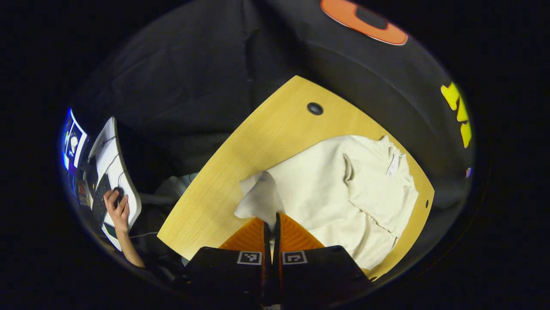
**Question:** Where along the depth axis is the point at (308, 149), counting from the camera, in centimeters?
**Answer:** 31.3 cm

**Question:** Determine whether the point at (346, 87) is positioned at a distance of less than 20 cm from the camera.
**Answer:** no

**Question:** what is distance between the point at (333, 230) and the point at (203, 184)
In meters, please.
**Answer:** 0.311 m

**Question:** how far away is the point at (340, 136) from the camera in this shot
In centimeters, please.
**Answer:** 34.3 cm

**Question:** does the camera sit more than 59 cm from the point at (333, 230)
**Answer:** no

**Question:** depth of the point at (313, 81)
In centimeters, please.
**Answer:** 45.2 cm

